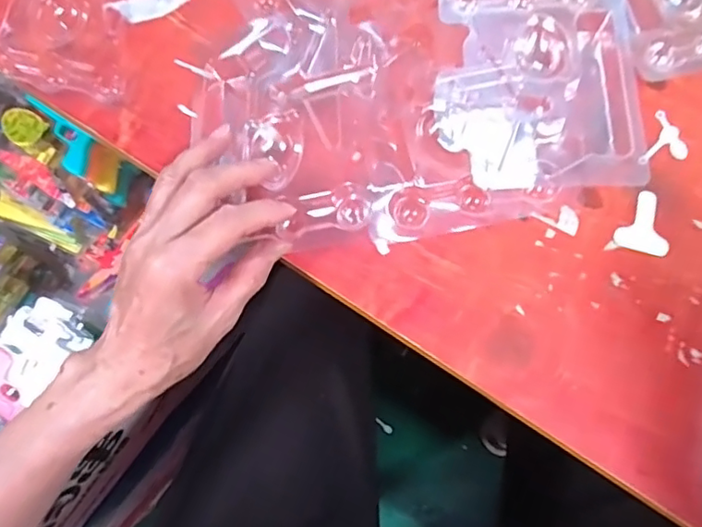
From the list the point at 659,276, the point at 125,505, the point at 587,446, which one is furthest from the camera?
the point at 125,505

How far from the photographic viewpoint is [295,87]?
14.80 inches

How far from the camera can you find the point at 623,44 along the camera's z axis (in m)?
0.410

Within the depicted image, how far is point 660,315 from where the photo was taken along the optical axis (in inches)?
14.78

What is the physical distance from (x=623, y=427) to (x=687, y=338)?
0.240ft

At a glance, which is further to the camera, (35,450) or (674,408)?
(674,408)

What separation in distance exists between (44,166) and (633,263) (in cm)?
58.8

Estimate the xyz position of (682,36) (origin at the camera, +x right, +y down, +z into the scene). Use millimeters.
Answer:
(237, -162, 418)

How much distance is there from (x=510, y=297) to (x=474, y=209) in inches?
2.49

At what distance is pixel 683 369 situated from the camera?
0.367m

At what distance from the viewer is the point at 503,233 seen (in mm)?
386

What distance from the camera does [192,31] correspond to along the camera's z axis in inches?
17.05

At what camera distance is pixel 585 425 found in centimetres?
35.4

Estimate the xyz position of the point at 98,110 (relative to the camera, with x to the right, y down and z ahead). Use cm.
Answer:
(-18.2, -11.0, 40.8)

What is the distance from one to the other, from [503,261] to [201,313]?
0.645ft

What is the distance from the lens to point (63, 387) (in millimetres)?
323

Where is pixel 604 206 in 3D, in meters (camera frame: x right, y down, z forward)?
(0.172, -0.039, 0.395)

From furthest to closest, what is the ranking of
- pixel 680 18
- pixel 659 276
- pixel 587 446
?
pixel 680 18 → pixel 659 276 → pixel 587 446

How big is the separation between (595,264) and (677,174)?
0.096 meters

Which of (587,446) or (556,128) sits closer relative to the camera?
(587,446)

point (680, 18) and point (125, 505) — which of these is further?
point (125, 505)

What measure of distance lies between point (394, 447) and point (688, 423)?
68.0cm

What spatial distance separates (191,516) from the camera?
0.438m
